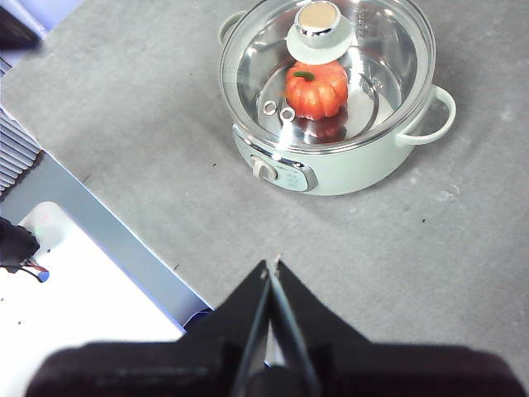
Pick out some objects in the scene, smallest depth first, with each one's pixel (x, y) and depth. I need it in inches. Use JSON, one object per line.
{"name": "orange pumpkin", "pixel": [315, 93], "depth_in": 17.6}
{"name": "glass pot lid", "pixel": [383, 76], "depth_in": 19.6}

